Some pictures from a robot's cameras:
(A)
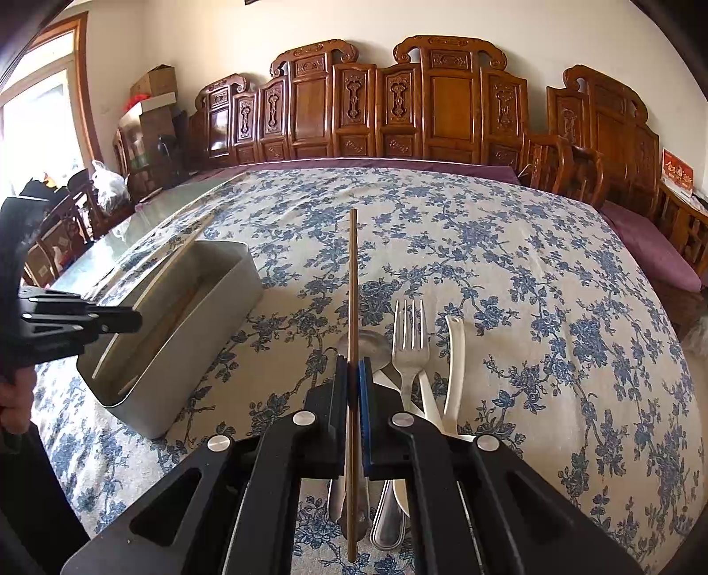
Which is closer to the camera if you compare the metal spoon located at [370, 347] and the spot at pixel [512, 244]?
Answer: the metal spoon located at [370, 347]
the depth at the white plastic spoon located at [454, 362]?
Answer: 0.195 m
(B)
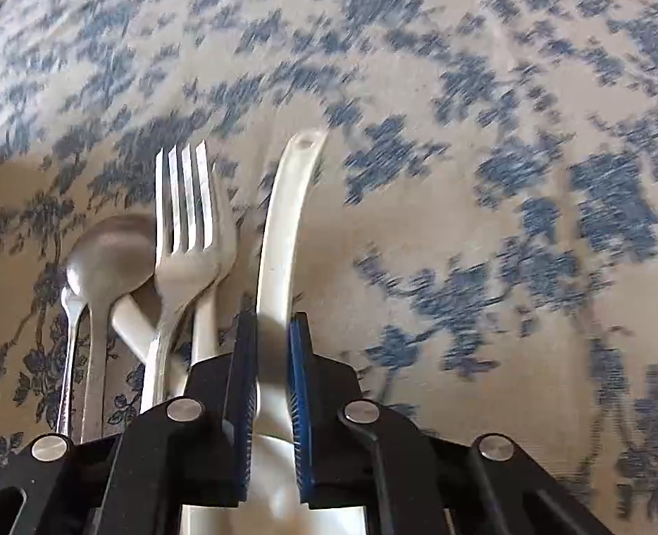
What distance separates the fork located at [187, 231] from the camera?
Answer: 0.160 m
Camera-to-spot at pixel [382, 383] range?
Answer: 0.140 m
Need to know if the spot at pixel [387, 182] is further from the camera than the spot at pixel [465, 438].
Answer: yes
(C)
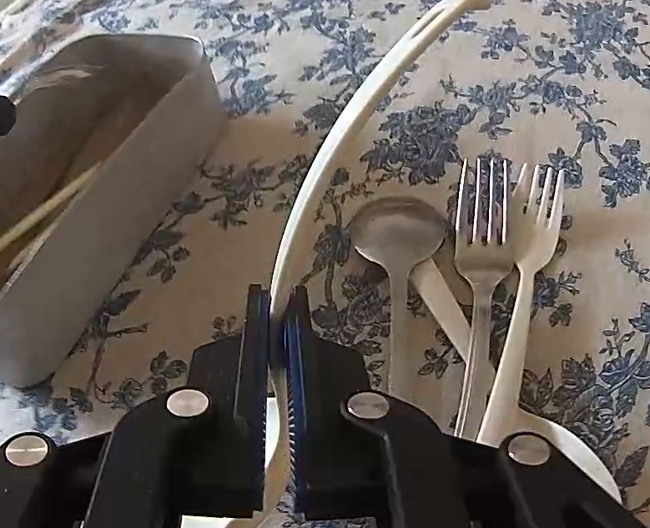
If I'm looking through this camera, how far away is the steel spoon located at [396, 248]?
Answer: 0.232 m
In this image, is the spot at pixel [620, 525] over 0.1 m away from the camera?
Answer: no
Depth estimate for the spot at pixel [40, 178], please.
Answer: 0.293 m
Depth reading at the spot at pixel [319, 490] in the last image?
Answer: 0.073 m
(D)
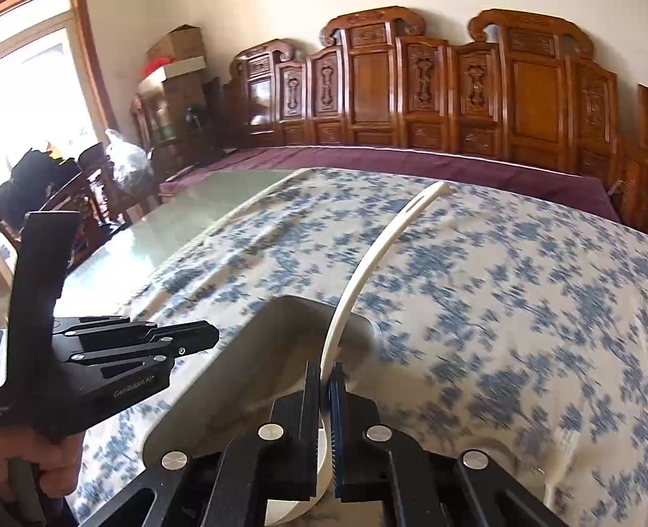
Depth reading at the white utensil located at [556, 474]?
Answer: 0.147 m
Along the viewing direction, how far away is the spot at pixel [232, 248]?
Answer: 0.514 m
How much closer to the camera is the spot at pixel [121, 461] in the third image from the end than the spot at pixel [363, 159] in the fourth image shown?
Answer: 1.085 m
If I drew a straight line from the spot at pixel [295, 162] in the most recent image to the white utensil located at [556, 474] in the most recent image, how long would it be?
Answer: 1.308 m
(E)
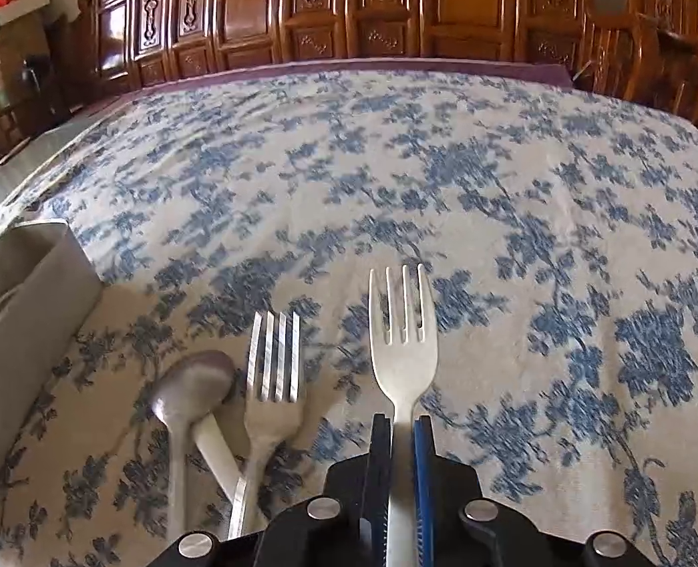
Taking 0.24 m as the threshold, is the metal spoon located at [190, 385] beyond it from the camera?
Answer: no
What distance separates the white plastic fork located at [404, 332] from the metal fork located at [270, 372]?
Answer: 0.071 m
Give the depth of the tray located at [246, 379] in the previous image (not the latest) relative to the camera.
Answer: 0.285 m
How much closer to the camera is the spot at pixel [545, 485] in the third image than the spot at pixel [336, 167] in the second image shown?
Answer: 0.121 m
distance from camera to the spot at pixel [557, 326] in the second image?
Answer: 0.144 m
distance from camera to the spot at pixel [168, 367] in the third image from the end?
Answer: 0.210 m
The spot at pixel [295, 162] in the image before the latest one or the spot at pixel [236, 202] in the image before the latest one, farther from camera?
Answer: the spot at pixel [295, 162] in the image before the latest one
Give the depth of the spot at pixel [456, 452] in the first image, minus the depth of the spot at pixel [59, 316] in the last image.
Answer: -0.149 m
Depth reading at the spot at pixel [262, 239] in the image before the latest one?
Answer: 0.505 m
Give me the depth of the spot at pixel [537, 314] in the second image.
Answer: 0.148 m
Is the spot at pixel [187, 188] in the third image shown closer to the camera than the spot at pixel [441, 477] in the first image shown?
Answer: no
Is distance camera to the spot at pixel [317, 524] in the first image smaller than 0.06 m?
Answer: no
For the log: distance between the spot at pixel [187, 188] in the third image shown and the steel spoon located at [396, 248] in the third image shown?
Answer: 0.119 m
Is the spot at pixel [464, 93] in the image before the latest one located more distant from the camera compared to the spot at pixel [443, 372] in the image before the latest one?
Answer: yes
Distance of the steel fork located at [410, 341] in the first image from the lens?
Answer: 0.219 m
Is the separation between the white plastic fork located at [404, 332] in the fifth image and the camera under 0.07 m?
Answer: no
